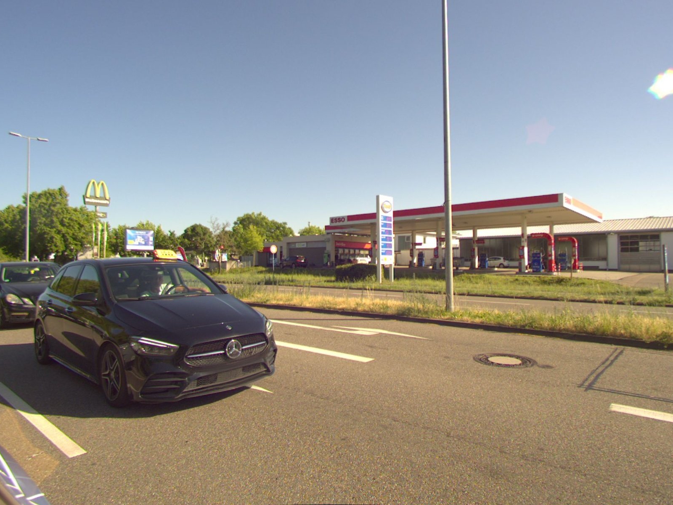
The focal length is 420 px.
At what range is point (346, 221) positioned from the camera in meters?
44.4

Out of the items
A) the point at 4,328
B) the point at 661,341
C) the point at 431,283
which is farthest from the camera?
the point at 431,283

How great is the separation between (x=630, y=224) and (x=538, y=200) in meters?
28.2

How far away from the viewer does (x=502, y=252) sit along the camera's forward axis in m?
56.7

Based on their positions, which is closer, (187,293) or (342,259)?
(187,293)

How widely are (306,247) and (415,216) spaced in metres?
22.4

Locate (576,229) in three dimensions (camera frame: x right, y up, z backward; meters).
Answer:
(30.63, 2.90, -53.81)

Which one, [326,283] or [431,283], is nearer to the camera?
[431,283]

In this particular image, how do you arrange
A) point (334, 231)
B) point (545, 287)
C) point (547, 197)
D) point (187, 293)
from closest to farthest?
point (187, 293) → point (545, 287) → point (547, 197) → point (334, 231)

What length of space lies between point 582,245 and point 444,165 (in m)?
48.8

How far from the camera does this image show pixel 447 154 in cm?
988

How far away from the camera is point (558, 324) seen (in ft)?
26.1

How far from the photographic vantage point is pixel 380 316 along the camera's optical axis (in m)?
10.2

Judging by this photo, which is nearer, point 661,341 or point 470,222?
point 661,341

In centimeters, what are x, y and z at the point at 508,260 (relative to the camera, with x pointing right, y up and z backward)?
(2292, -106, -5592)

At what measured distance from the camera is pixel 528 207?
32.4 meters

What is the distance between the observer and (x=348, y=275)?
107 feet

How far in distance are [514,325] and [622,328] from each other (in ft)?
5.85

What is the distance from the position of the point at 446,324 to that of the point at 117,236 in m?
79.7

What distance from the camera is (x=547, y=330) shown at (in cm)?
783

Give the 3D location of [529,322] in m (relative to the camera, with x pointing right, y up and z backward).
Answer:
(3.78, -1.33, -8.24)

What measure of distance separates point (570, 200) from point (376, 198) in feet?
49.6

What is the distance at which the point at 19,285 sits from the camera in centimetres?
975
